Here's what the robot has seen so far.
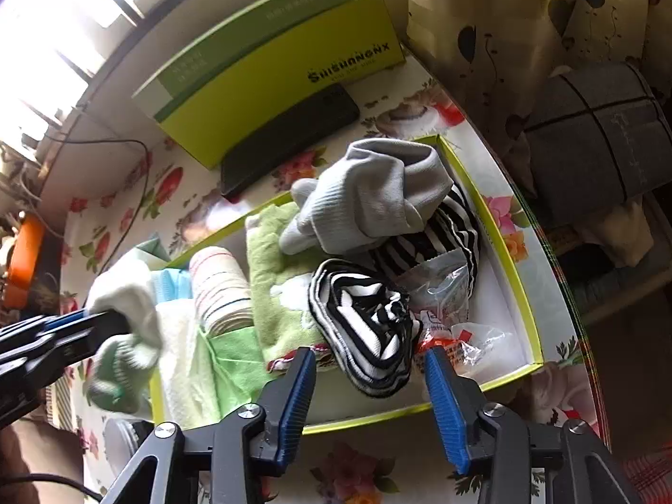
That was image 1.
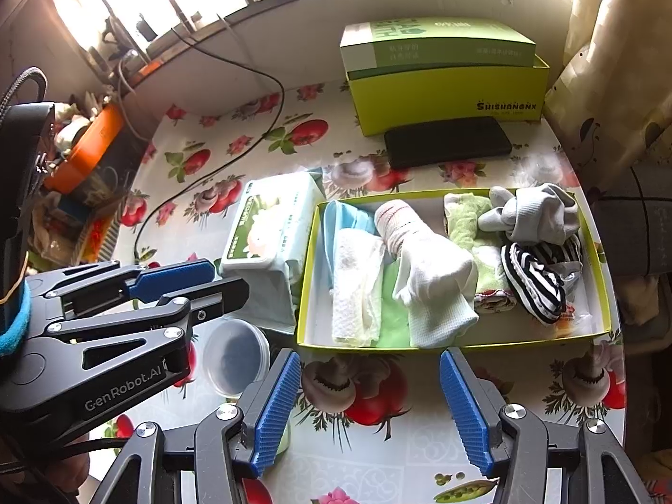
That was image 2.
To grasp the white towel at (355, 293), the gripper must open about 4.4cm.
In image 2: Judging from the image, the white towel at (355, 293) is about 10.4cm long.
